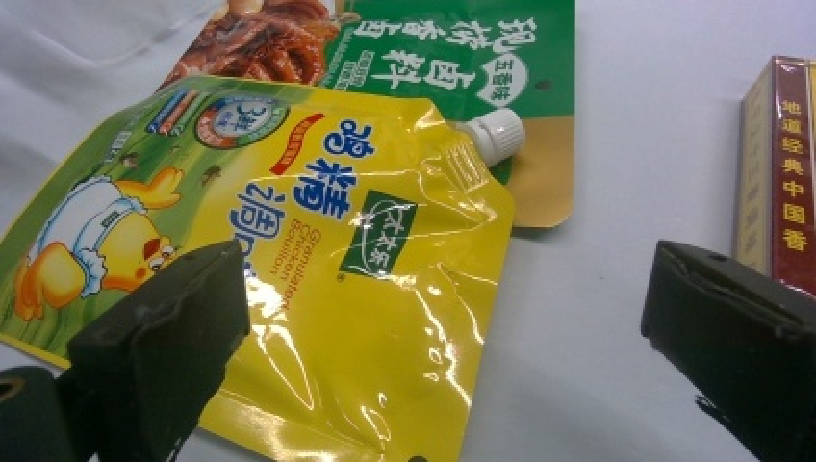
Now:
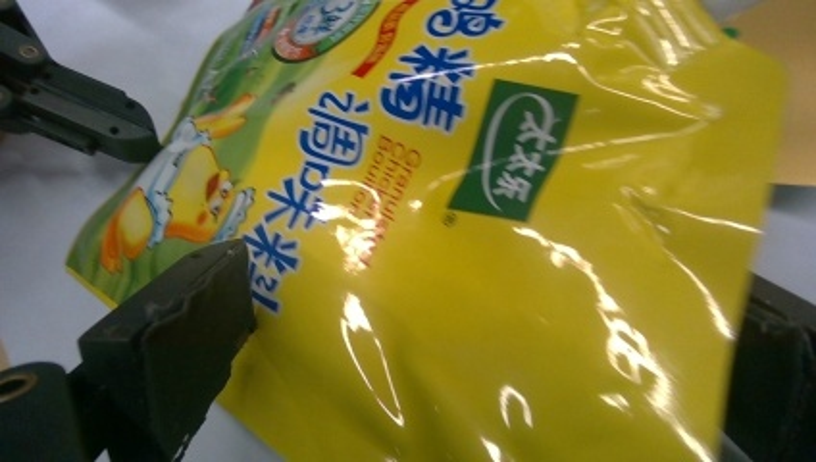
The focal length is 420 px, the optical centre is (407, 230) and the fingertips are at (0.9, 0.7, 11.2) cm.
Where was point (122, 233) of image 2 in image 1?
[42, 284]
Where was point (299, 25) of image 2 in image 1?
[219, 118]
